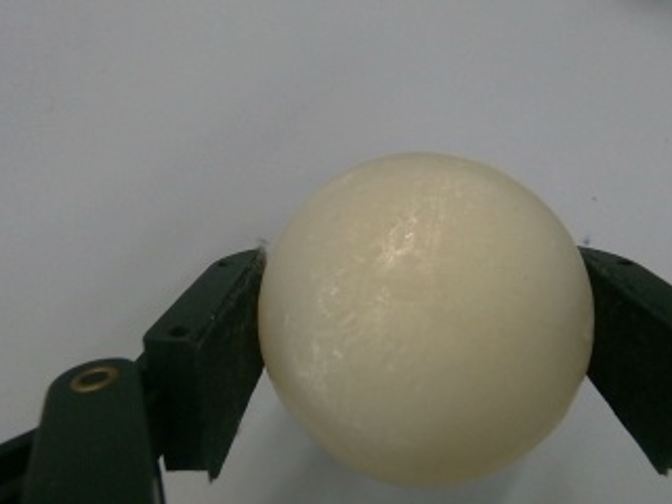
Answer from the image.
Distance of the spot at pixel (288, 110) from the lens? Around 19.1 centimeters
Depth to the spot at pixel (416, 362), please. Around 7.2 centimeters
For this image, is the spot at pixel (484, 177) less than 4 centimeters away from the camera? Nope
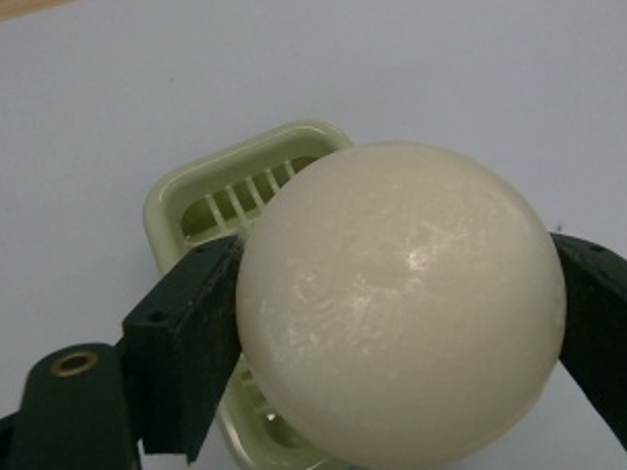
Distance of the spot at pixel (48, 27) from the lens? Around 27.2 centimeters
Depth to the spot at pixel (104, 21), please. Around 27.2 centimeters
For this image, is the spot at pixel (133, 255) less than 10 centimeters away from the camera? Nope
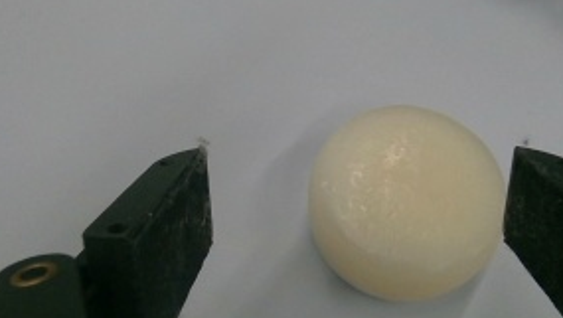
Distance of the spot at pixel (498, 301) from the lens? Around 14.9 centimeters
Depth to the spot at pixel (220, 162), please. Around 18.0 centimeters
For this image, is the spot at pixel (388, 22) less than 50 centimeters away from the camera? Yep
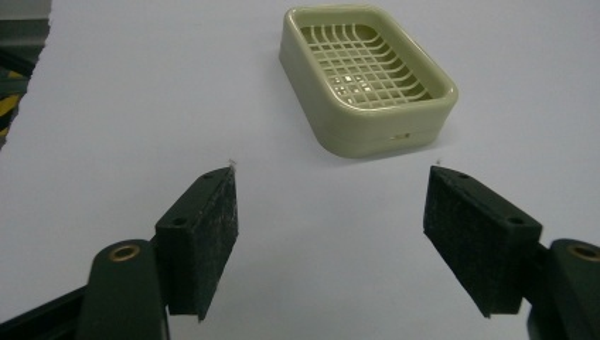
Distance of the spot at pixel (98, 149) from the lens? Around 16.9 centimeters
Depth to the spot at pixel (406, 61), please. Around 21.6 centimeters
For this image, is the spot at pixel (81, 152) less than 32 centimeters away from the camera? Yep
